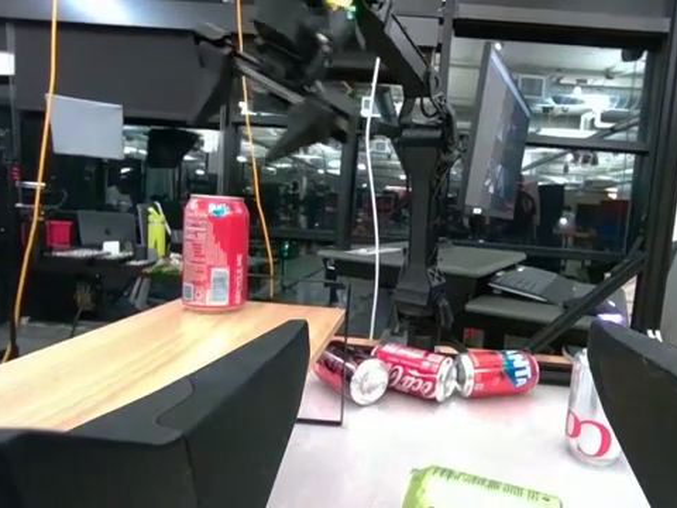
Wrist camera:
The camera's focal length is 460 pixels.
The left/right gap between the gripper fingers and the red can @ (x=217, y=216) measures 208 millimetres left.
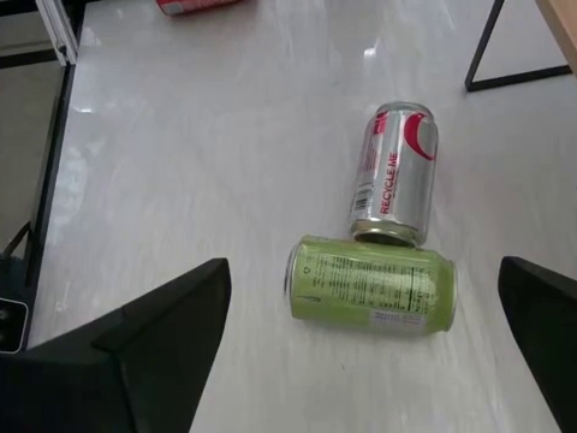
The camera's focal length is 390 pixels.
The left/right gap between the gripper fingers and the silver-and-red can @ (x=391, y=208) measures 35 millimetres right.
